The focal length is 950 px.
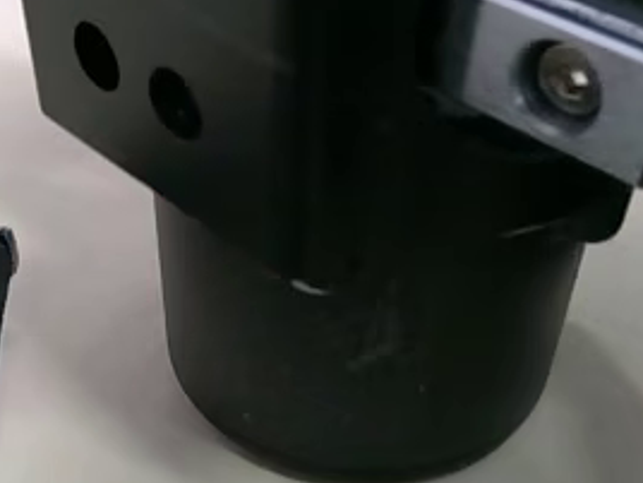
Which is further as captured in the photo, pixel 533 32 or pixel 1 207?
pixel 1 207

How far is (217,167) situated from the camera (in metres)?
0.069

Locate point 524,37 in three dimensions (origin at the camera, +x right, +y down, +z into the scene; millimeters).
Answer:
(13, -13, 61)

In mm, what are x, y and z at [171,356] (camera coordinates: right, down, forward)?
(-17, 13, 108)

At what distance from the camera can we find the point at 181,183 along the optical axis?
73 mm

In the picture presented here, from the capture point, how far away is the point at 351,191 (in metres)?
0.067

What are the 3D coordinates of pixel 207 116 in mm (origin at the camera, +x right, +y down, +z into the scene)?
(-8, -9, 67)

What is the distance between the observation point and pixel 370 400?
0.302 ft

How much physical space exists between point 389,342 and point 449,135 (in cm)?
2.4

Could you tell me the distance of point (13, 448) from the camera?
0.328 feet

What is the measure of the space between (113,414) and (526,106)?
0.061 metres

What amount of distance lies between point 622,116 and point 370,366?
3.9cm

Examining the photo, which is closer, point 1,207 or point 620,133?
point 620,133

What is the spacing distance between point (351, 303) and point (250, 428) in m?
0.023

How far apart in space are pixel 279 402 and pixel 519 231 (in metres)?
0.030

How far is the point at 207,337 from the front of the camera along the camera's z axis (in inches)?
3.78

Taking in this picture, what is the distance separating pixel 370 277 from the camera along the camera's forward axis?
82 mm

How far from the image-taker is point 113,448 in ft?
0.331

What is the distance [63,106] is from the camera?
3.10 inches
